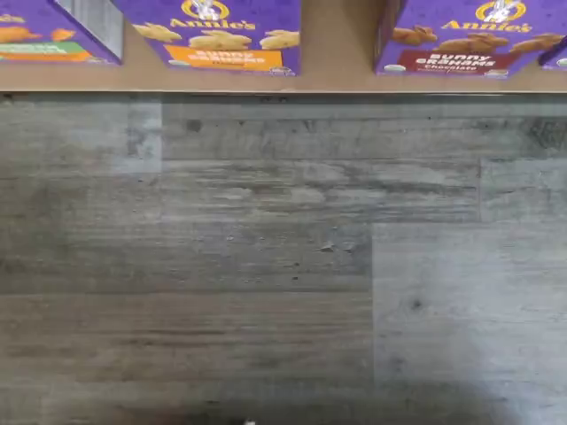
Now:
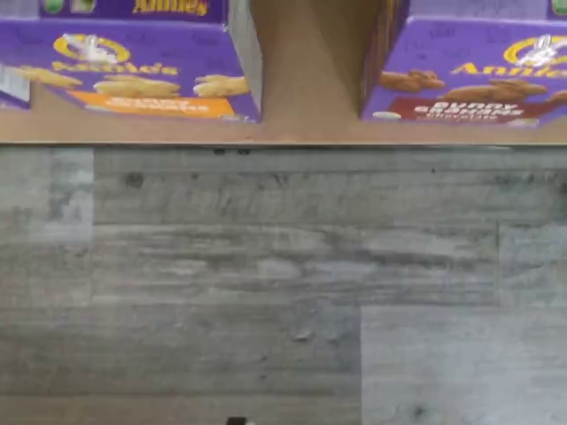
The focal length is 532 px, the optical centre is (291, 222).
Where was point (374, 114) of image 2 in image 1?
[385, 67]
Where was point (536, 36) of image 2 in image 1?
[494, 0]
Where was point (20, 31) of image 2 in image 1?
out of view
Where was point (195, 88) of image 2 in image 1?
[261, 41]
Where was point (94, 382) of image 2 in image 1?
[164, 283]
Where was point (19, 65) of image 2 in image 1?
[145, 22]
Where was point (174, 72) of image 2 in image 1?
[253, 27]
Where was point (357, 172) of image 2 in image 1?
[369, 118]
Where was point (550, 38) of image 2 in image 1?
[504, 1]
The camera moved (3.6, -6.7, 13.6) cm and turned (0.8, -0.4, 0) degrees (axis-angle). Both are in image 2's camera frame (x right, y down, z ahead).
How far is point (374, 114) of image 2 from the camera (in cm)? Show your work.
Match in image 1: (385, 67)
Lens distortion: small
Without the rotation = (385, 67) rotated by (-0.8, 0.4, 0) degrees = (388, 75)
Parallax in y = 75 - 114 = -39 px
Pixels from centre = 75 - 222 = -147 px
Depth = (focal length * move down - pixels from centre * move ahead) / parallax = (532 * (-6.7) - (-147) * 13.6) / (-39) = (-3564.4 - (-1999.2)) / (-39) = -1565.2 / (-39) = 40.1 cm
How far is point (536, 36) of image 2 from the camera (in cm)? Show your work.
Match in image 1: (494, 0)
Lens distortion: small
Without the rotation = (494, 0) rotated by (-0.8, 0.4, 0) degrees = (497, 8)
Parallax in x = 497 - 536 = -39 px
Pixels from centre = 497 - 291 = 206 px
Depth = (focal length * move right - pixels from centre * move ahead) / parallax = (532 * 3.6 - 206 * 13.6) / (-39) = (1915.2 - 2801.6) / (-39) = -886.4 / (-39) = 22.7 cm
